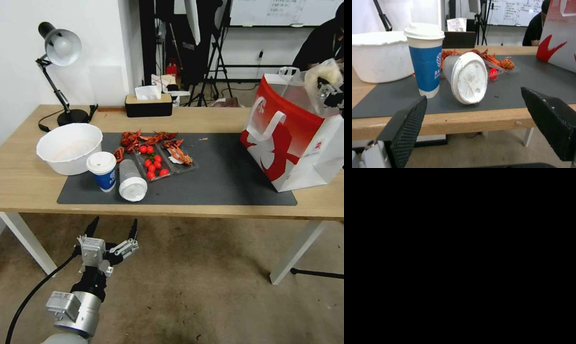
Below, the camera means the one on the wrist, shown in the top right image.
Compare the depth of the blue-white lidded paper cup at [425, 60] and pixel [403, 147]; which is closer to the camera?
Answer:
That would be pixel [403, 147].
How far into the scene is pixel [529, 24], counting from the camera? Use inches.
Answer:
About 75.8 in.
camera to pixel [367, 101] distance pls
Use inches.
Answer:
It's 10.3 in away.
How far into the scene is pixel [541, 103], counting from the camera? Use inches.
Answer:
Pixel [541, 103] sits about 3.4 in away.
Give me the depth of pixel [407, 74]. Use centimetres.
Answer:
Looks like 35.5 cm.
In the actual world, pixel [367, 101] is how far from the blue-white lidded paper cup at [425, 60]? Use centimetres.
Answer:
Approximately 16.3 cm.
